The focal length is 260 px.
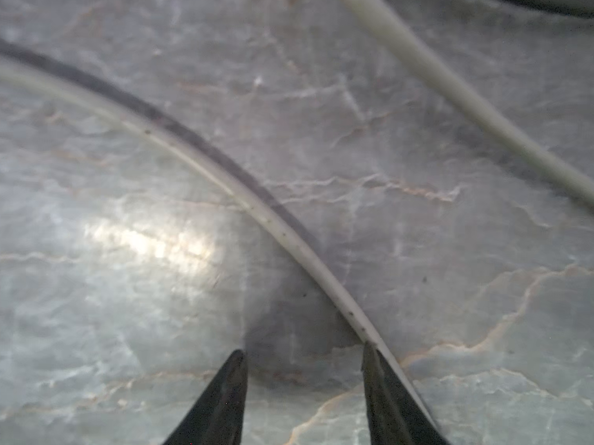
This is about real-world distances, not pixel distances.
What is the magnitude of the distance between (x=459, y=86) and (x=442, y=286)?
6.5cm

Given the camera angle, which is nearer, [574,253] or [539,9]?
[539,9]

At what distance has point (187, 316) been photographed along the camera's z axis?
0.314 ft

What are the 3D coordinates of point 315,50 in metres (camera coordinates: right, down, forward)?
(0.006, -0.048, 0.077)

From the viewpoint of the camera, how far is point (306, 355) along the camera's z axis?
0.336 ft

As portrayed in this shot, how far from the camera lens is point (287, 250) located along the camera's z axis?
0.092 meters

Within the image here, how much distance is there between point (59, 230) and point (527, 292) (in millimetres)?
168

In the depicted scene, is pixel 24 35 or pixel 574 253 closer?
pixel 24 35

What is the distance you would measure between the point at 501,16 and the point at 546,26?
0.015 metres

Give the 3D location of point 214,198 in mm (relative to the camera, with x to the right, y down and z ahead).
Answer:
(-26, -8, 86)

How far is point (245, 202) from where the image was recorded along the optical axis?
8.7cm

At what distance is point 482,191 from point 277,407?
108mm

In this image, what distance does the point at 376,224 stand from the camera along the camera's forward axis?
91 millimetres

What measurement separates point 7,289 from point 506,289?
176 millimetres

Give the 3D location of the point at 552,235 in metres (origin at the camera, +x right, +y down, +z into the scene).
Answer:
(0.096, 0.005, 0.096)

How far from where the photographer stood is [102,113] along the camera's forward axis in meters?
0.078

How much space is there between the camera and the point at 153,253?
3.53 inches

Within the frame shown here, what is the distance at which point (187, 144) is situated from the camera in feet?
0.268

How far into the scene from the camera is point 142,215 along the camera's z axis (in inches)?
3.40

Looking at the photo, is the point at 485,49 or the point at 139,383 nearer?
the point at 485,49

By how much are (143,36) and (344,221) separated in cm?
7.9
